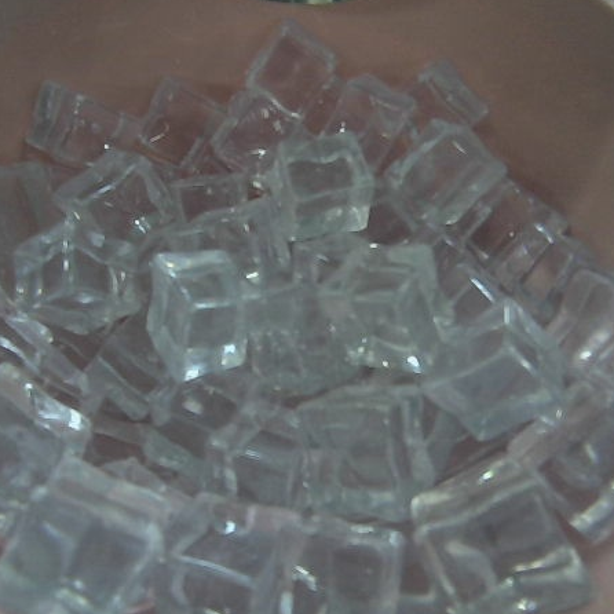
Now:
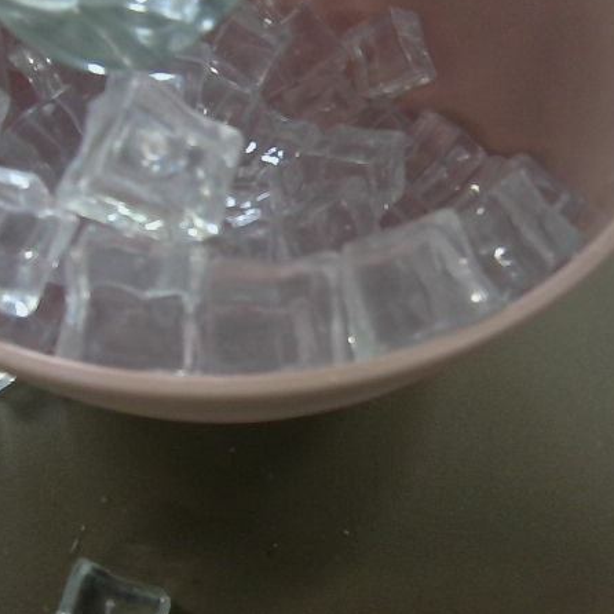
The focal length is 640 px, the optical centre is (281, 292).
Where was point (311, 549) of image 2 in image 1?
out of view
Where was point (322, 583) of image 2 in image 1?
out of view
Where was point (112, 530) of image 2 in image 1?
out of view
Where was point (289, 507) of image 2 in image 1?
out of view
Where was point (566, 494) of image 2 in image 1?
out of view
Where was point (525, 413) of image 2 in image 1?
hidden
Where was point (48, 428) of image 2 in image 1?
hidden
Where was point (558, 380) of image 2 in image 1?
hidden
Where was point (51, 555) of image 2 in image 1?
out of view
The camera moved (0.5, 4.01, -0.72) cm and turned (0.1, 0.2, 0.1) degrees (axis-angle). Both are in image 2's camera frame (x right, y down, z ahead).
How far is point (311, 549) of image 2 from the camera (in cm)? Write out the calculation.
In image 1: out of view, so can't triangulate
Estimated depth ≈ 17.9 cm
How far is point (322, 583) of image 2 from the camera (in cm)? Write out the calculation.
In image 1: out of view, so can't triangulate
Estimated depth ≈ 17.6 cm
